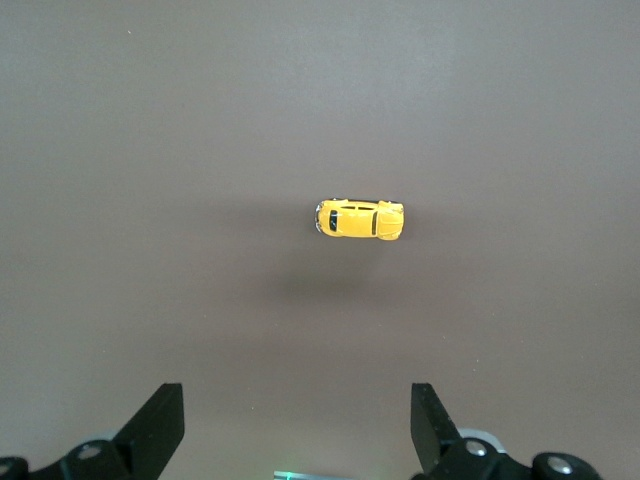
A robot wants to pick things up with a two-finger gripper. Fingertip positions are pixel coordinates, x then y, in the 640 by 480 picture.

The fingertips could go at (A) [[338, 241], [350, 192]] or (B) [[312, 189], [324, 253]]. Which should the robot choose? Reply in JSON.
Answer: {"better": "A", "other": "slips"}

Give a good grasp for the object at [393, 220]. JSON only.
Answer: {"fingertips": [[356, 241], [360, 193]]}

